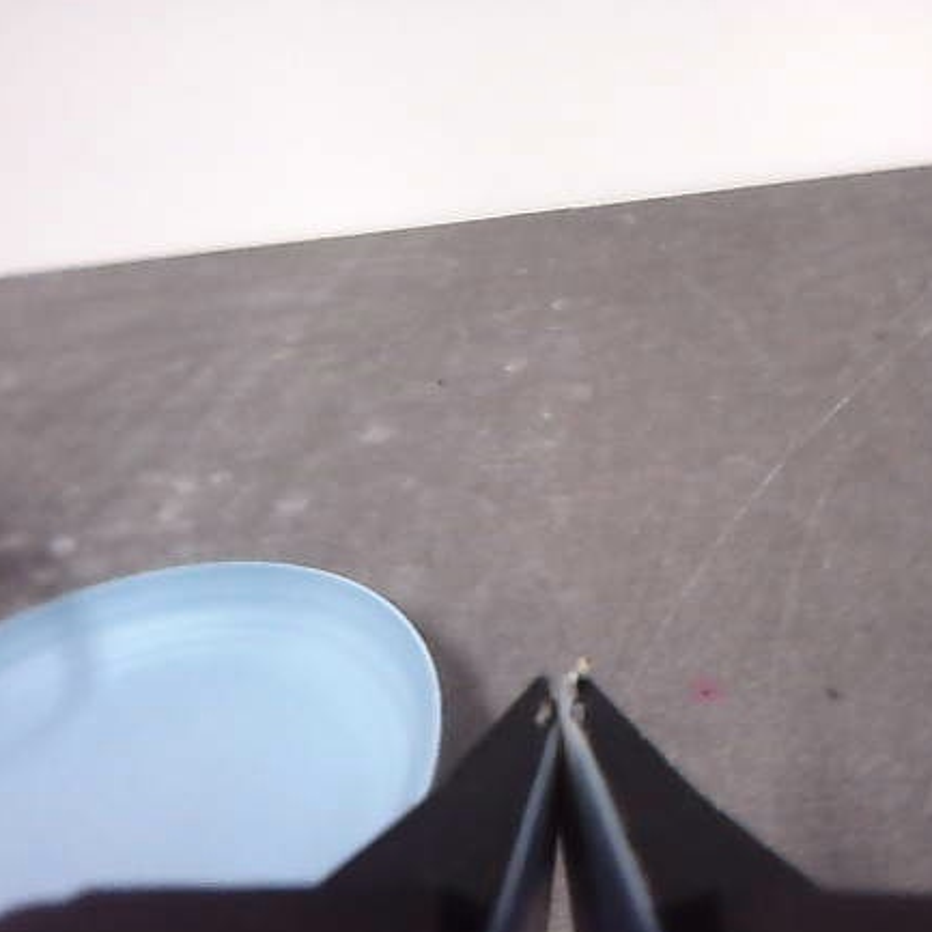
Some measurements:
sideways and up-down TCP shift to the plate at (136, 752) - left: 14 cm, then down: 11 cm
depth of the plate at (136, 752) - 31 cm
